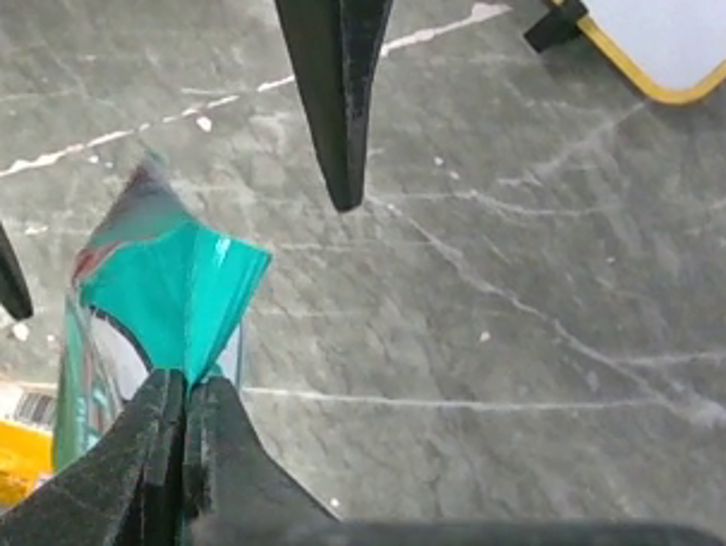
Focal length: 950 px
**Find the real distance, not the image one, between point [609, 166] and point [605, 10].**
7.8 cm

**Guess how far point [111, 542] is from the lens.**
7.7 cm

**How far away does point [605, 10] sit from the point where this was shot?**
49.1 cm

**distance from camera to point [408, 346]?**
46.3 cm

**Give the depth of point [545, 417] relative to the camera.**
46.1 cm

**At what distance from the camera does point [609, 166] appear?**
50.2 cm

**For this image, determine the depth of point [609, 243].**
49.0 cm

